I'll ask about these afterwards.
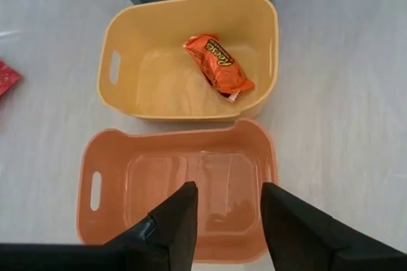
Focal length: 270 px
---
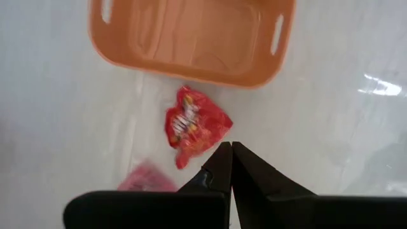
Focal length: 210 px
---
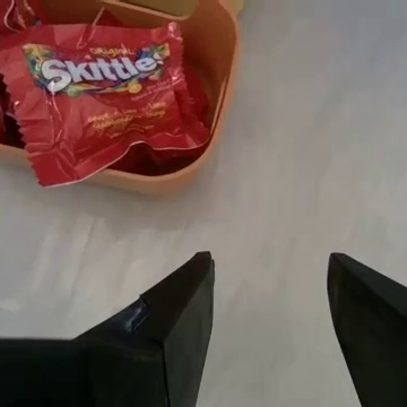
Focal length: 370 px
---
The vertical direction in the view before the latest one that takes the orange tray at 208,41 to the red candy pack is down.
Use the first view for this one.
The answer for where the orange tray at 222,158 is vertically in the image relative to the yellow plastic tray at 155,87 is down.
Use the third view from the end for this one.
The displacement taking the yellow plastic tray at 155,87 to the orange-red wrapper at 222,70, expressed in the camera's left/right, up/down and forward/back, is 0.07 meters to the right, 0.01 meters up and 0.03 meters back.
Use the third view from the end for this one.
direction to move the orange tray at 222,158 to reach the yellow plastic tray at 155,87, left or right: left
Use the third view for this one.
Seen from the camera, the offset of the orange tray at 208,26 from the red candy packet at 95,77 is 0.05 meters to the right, 0.04 meters up and 0.04 meters forward.
